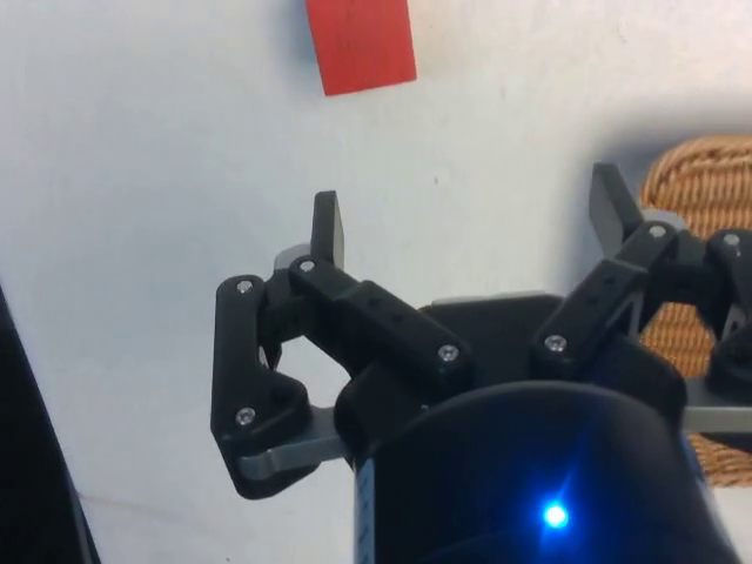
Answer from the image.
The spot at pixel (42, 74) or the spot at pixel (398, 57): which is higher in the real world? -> The spot at pixel (398, 57)
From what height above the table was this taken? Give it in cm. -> Roughly 40.7 cm
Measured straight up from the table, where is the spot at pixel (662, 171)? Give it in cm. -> Roughly 5.6 cm
